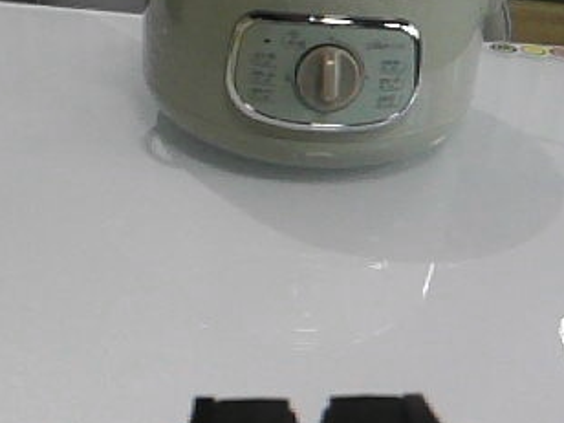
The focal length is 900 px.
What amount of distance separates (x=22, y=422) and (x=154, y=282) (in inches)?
4.74

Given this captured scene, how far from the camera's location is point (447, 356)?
0.47 meters

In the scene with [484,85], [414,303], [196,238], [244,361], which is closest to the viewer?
[244,361]

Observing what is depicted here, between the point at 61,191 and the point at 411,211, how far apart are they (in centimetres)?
23.1

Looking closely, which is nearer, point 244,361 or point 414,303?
point 244,361

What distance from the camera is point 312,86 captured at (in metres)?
0.56

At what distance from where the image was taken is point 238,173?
62.8cm

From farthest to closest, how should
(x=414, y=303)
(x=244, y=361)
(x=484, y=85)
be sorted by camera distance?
(x=484, y=85) → (x=414, y=303) → (x=244, y=361)

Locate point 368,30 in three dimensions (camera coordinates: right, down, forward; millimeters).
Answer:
(53, -111, 553)

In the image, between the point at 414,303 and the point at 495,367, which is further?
the point at 414,303

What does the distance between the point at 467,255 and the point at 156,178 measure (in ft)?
0.70

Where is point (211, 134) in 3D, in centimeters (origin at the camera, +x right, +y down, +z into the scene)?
(-4.8, -5.2, 61.0)

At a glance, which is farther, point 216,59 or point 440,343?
point 216,59

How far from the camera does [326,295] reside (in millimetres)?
510

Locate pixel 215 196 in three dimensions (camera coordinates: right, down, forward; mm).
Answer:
(-44, -10, 599)

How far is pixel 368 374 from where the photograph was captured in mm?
454

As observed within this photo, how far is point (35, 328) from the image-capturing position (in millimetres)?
471

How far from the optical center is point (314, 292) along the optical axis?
0.51 meters

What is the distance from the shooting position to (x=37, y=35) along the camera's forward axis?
0.81 meters

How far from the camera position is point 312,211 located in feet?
1.94

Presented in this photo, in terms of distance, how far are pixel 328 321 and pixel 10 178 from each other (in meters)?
0.24

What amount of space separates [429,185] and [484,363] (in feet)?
0.63

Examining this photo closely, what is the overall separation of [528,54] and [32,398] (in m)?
0.61
